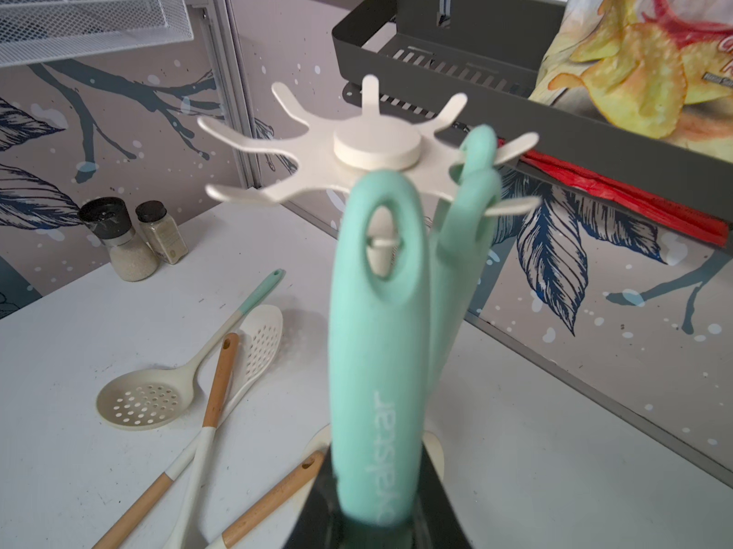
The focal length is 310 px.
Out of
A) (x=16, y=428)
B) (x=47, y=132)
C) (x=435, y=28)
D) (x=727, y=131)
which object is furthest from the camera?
(x=47, y=132)

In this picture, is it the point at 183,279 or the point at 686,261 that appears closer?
the point at 686,261

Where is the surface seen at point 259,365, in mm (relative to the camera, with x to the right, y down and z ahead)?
(-155, 123, 453)

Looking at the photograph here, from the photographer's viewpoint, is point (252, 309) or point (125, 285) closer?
point (252, 309)

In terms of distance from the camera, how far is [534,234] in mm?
460

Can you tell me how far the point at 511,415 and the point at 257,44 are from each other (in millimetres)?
737

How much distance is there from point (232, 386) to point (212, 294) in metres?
0.18

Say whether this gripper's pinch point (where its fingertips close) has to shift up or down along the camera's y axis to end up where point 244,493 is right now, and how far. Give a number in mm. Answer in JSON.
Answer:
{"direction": "down", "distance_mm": 192}

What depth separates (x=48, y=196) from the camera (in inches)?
20.59

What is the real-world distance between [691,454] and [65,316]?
3.210 ft

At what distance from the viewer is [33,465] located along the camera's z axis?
378mm

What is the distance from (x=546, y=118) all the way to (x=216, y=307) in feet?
1.73

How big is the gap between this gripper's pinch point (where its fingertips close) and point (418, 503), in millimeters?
27

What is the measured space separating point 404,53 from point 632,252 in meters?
0.37

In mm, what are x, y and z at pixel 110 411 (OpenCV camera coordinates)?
(-303, 152, 371)

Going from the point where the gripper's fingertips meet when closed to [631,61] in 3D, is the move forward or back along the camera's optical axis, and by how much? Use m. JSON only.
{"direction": "forward", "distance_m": 0.094}

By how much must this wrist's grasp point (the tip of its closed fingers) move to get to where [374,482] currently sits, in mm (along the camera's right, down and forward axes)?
(-1, -9, -31)

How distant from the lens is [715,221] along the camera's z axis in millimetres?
203

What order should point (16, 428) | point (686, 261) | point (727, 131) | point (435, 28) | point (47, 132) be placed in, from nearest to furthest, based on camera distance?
point (727, 131), point (435, 28), point (686, 261), point (16, 428), point (47, 132)

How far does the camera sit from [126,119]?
55.6 centimetres

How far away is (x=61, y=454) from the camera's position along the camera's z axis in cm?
38.7

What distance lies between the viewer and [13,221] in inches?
19.78

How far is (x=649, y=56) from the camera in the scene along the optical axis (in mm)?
188

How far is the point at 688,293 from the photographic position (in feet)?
1.25

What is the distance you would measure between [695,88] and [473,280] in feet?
0.74

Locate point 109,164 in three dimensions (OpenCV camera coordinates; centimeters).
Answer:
(-46.7, -18.7, 56.6)

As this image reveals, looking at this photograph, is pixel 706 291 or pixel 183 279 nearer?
pixel 706 291
